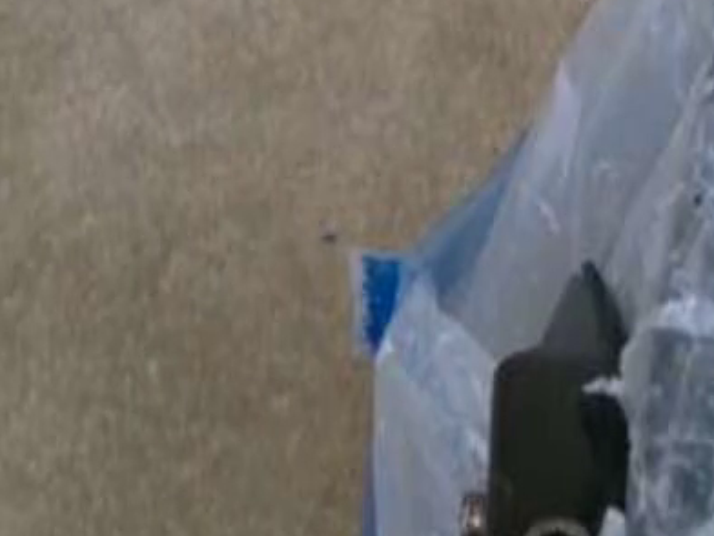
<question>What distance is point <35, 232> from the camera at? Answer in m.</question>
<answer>about 0.422 m</answer>
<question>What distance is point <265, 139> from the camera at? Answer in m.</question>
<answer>about 0.441 m</answer>
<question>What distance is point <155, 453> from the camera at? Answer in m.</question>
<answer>about 0.382 m</answer>
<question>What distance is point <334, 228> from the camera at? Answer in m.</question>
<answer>about 0.421 m</answer>
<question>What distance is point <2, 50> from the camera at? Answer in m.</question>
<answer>about 0.461 m</answer>
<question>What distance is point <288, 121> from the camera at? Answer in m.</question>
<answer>about 0.445 m</answer>
